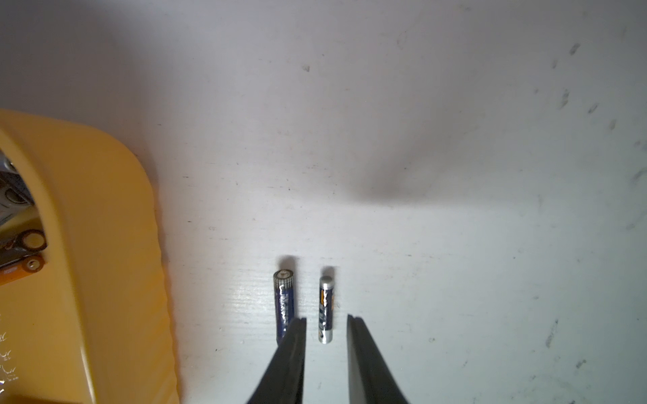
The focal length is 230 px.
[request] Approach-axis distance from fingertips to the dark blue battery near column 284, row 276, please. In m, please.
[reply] The dark blue battery near column 284, row 276 is 0.045 m ahead.
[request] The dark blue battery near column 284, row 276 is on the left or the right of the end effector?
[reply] For the dark blue battery near column 284, row 276, it's left.
